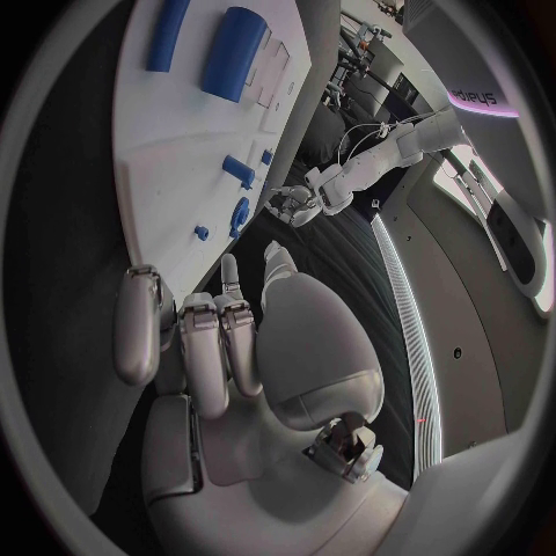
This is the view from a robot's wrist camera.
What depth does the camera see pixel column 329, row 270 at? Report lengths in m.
1.113 metres

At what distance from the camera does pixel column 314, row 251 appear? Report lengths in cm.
113.9 centimetres

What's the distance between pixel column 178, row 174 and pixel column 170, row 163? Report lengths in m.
0.013 metres

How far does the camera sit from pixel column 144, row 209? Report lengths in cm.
8.4 centimetres

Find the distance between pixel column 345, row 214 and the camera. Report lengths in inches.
83.8 inches

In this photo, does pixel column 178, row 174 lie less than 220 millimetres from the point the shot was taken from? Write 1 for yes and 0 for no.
1

